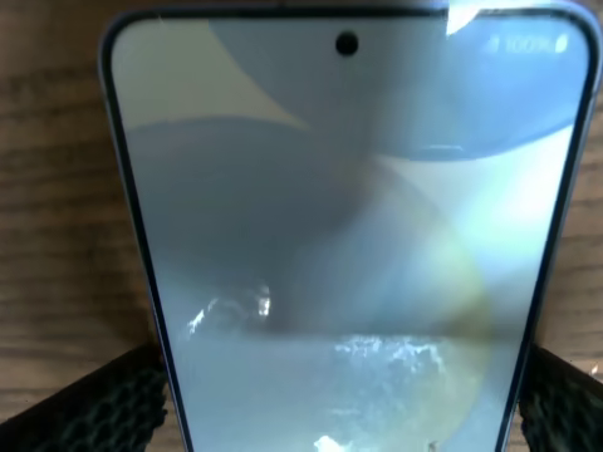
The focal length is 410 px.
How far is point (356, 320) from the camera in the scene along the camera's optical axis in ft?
0.254

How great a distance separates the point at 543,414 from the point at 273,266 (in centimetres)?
6.1

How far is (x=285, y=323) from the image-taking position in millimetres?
79

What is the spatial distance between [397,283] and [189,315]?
1.60 inches

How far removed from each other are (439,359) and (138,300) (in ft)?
0.213

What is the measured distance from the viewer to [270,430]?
0.093 meters

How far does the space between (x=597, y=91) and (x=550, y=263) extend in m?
0.032

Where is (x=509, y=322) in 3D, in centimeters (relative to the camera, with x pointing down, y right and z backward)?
(1.9, 4.0, -7.6)

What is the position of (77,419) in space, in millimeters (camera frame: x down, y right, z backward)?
(32, -37, -70)

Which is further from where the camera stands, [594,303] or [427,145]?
[594,303]

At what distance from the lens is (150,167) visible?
69 mm

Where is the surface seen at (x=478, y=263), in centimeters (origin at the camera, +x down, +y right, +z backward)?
(0.7, 3.1, -7.0)

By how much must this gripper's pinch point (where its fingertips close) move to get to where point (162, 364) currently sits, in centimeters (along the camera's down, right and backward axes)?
(-0.1, -3.9, -0.5)

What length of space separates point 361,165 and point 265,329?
38mm

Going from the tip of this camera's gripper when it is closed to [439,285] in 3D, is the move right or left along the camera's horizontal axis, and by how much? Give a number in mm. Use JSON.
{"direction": "right", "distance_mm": 19}

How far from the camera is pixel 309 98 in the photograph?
0.061 metres

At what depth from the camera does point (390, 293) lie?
0.244ft

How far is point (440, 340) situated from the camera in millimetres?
78

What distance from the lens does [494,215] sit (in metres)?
0.066

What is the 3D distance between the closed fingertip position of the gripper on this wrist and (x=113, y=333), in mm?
49

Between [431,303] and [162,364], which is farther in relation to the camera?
[162,364]

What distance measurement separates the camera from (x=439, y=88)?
5.9 centimetres

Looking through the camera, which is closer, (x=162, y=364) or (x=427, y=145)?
(x=427, y=145)

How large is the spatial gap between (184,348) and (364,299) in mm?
39
